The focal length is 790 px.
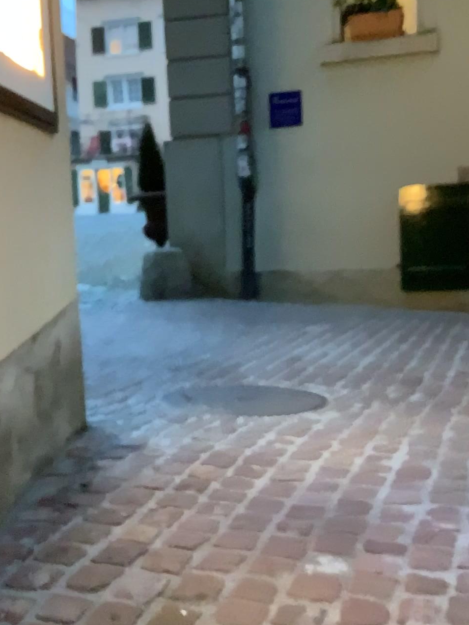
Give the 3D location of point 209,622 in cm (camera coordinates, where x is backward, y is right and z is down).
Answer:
(-146, -5, 58)

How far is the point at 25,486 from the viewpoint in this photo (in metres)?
2.12

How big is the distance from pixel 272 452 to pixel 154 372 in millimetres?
1388

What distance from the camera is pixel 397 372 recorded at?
3.90 metres

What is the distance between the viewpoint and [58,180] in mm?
2517

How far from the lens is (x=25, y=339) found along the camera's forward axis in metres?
2.19

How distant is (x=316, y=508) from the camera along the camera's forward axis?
2006 mm

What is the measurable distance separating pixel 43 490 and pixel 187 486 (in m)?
0.38

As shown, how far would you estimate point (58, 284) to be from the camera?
248cm

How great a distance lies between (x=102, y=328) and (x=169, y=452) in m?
2.50

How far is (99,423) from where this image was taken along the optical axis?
2.80 meters

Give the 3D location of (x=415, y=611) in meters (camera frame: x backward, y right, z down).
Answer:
(-1.46, 0.34, 0.56)

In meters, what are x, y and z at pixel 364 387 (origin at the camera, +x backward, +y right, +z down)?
(-3.55, 0.59, 0.34)

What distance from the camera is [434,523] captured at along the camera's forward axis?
1.88 metres

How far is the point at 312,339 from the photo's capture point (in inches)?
191
